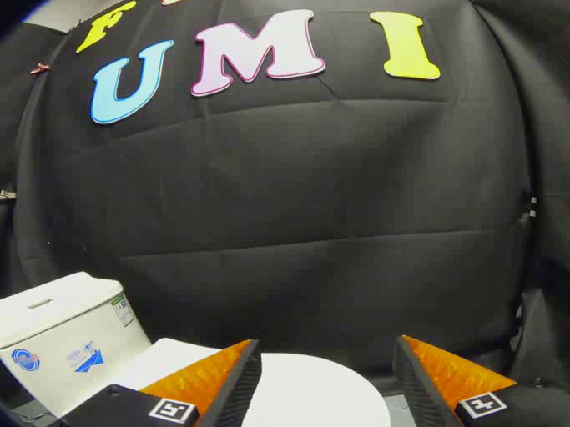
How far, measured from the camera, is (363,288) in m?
0.643

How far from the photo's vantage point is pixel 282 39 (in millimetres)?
619

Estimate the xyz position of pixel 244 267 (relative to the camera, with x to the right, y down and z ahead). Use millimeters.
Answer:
(-106, 153, 673)

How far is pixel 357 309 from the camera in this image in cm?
64.8

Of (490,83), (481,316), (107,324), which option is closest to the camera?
(107,324)

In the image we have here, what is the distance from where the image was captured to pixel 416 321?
2.076 ft

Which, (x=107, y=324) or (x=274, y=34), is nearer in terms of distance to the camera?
(x=107, y=324)

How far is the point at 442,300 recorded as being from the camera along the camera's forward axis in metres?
0.620

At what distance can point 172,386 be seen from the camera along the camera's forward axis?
0.088 meters

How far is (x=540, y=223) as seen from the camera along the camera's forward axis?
51.8cm

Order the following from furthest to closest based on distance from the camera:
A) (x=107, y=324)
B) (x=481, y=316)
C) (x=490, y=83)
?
(x=481, y=316) → (x=490, y=83) → (x=107, y=324)

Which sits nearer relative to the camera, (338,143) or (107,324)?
(107,324)

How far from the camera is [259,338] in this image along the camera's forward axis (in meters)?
0.685

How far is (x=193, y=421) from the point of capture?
6.2 centimetres

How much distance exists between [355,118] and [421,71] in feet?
0.849

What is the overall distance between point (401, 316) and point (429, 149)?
1.676 ft

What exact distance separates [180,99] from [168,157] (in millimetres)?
192

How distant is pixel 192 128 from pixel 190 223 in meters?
0.286

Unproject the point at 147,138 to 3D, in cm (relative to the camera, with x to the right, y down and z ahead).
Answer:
(-39.9, -24.7, 68.8)

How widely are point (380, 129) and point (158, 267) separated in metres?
0.716

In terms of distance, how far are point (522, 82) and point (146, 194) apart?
3.784ft

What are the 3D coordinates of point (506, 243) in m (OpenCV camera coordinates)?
(0.615, 0.085, 0.581)

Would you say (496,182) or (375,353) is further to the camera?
(375,353)
